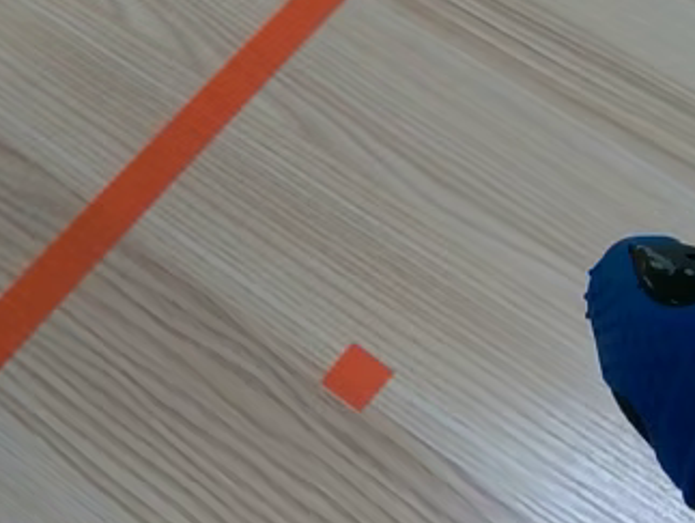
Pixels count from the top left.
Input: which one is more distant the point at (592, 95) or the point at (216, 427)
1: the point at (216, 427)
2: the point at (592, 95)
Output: 2
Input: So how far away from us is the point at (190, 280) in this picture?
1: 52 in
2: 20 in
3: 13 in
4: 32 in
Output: 3
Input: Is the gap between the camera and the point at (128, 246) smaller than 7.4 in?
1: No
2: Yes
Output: 1
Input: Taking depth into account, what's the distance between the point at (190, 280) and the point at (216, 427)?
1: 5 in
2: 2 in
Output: 2
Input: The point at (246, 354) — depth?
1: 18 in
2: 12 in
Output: 2
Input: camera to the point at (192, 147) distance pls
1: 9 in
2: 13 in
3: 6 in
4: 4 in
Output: 2
